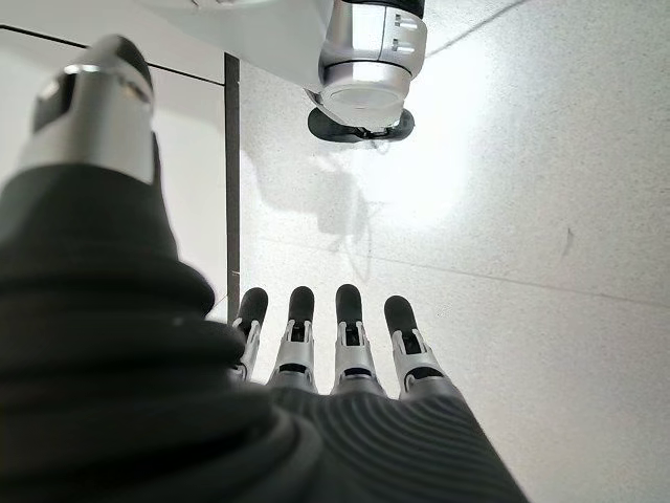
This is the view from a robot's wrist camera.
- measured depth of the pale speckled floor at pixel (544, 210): 60 centimeters
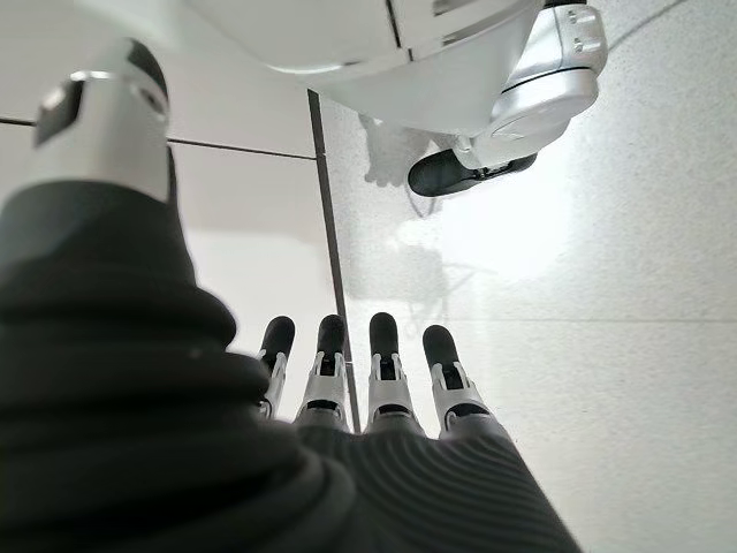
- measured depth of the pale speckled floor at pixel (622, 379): 60 centimeters
